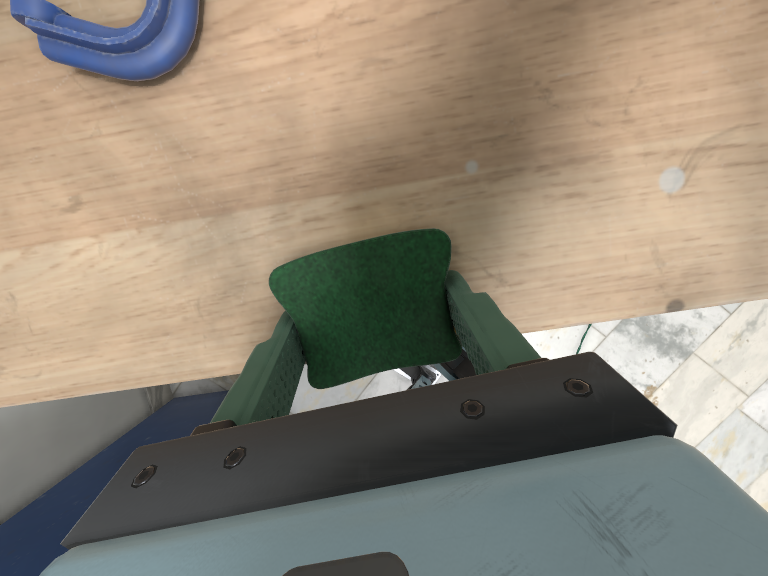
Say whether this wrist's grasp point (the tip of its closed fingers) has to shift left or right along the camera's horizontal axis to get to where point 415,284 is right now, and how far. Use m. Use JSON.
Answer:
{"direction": "right", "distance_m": 0.021}

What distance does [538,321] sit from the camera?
17.7 cm

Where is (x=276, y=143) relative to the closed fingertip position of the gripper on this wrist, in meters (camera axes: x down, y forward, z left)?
(-0.093, 0.010, 0.057)

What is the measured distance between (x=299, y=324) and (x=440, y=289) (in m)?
0.069

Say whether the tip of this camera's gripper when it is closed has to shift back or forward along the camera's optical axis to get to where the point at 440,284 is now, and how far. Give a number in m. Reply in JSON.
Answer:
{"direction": "back", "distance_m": 0.024}

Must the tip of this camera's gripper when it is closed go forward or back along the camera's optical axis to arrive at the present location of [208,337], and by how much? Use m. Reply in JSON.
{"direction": "forward", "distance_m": 0.030}

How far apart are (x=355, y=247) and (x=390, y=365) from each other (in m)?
0.061

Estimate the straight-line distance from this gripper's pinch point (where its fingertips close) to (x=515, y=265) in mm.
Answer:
91

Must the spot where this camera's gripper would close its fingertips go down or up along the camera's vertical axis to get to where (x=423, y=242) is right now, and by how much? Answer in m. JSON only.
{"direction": "up", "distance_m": 0.030}

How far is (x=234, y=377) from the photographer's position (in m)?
1.142

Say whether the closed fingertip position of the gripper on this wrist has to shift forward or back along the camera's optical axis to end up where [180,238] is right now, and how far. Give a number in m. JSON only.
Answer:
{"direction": "forward", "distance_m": 0.020}

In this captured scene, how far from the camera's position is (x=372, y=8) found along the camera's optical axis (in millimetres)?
149

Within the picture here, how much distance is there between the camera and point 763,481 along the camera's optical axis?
1.177 m

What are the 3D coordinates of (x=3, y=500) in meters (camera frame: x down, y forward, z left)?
(0.504, 0.663, 0.903)

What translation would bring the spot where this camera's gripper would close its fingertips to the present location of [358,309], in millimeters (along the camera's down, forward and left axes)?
(1, -17, 7)

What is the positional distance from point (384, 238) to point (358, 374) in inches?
2.71

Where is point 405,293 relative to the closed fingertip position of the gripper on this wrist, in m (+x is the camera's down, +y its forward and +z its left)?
(-0.007, -0.020, -0.016)

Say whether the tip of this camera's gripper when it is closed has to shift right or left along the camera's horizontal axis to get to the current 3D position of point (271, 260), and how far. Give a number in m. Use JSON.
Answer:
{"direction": "left", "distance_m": 0.064}

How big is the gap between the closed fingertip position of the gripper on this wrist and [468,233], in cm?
7.3

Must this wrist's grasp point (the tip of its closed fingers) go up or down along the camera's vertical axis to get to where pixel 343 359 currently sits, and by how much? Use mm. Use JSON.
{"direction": "down", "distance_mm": 26}
